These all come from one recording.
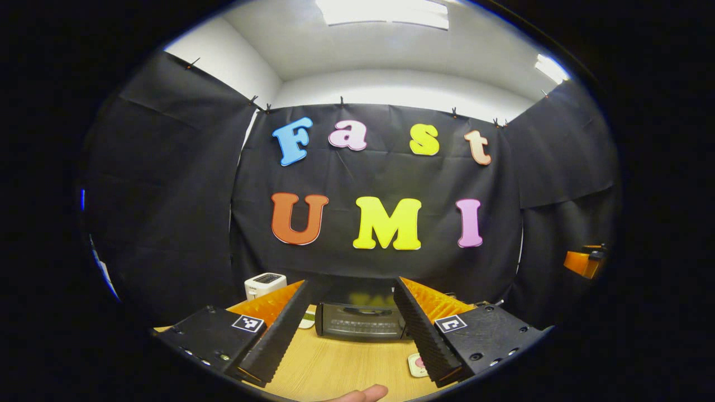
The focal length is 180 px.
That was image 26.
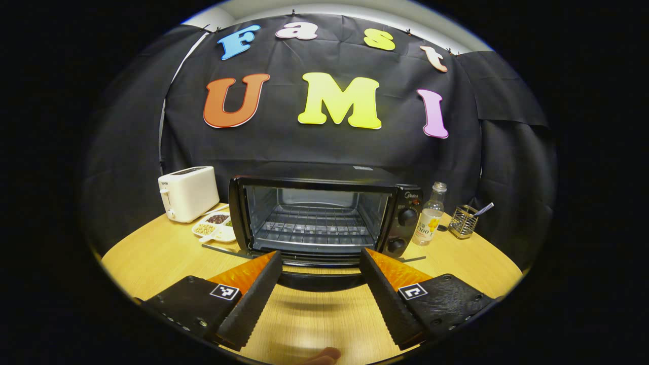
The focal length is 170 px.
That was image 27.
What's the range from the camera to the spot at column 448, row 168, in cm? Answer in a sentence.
The spot at column 448, row 168 sits 67.3 centimeters from the camera.
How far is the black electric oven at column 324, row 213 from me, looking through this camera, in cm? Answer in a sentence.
The distance between the camera and the black electric oven at column 324, row 213 comes out to 43.9 centimeters.
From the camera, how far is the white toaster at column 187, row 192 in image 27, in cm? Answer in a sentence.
The picture puts the white toaster at column 187, row 192 in image 27 at a depth of 34.8 centimeters.
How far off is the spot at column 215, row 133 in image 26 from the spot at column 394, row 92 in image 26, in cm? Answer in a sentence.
In the real scene, the spot at column 394, row 92 in image 26 and the spot at column 215, row 133 in image 26 are separated by 128.6 centimeters, point to point.
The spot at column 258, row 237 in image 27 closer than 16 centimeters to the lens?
nope
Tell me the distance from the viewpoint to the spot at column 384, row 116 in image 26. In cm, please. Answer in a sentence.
The spot at column 384, row 116 in image 26 is at a depth of 101.5 centimeters.
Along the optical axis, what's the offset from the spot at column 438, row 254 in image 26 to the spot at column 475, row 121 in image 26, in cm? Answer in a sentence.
The depth of the spot at column 475, row 121 in image 26 exceeds that of the spot at column 438, row 254 in image 26 by 15.5 centimeters.
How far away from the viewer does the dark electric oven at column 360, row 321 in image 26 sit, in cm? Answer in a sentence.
As far as I can tell, the dark electric oven at column 360, row 321 in image 26 is 44.8 centimeters from the camera.
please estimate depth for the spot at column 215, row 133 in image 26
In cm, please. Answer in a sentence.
The picture puts the spot at column 215, row 133 in image 26 at a depth of 68.2 centimeters.
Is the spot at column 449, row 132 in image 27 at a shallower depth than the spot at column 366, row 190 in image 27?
nope
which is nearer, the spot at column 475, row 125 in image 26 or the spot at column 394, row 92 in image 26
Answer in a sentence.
The nearer to the camera, of the spot at column 475, row 125 in image 26 and the spot at column 394, row 92 in image 26, is the spot at column 475, row 125 in image 26.
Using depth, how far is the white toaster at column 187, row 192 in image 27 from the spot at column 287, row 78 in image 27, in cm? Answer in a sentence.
The distance from the white toaster at column 187, row 192 in image 27 to the spot at column 287, row 78 in image 27 is 63.0 centimeters.
